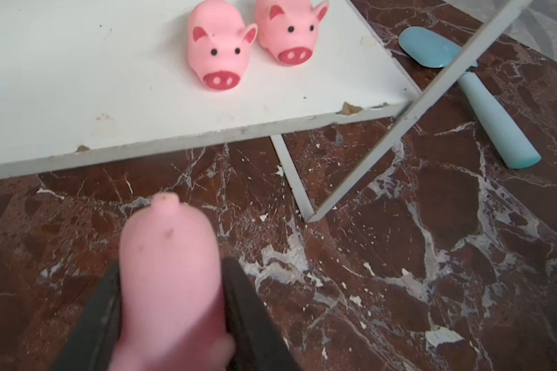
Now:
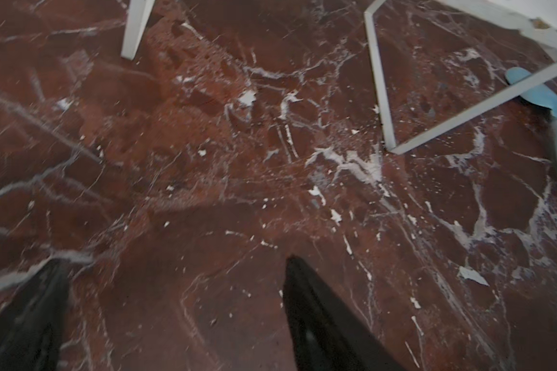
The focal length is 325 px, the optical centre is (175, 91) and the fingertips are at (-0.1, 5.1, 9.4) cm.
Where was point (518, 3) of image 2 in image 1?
[316, 98]
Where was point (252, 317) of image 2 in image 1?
out of view
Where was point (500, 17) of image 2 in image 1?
[303, 124]
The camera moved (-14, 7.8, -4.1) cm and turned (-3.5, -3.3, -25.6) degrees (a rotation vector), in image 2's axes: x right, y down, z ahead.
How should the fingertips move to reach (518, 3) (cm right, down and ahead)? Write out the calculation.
In image 1: (316, 98)
Lens distortion: small
Corrected for the turn = (316, 98) rotated by (3.5, 3.3, 25.6) degrees = (324, 144)
Disparity in x = 324 - 518 = -194 px
Pixels from centre = 324 - 175 = 149 px
Depth = (focal length × move right - pixels from centre × move ahead) / disparity = (325 × (-14) - 149 × (-4.1)) / (-194) = (-4550 - (-610.9)) / (-194) = -3939.1 / (-194) = 20.3 cm
Right of the camera ≈ 21.4 cm
Down from the camera ≈ -5.2 cm
From the fingertips = (right, down, depth) - fingertips = (21.4, -5.2, 20.3) - (-0.1, 5.1, 9.4) = (21.5, -10.3, 10.9) cm
Is that point where the fingertips would close? no
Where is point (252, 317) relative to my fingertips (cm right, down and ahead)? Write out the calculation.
In image 1: out of view, so can't triangulate
Depth ≈ 22.8 cm
Right of the camera ≈ 5.4 cm
Down from the camera ≈ 14.8 cm
From the fingertips = (right, down, depth) - fingertips = (5.4, 14.8, 22.8) - (-0.1, 5.1, 9.4) = (5.5, 9.7, 13.4) cm
Is that point where the fingertips would close? no
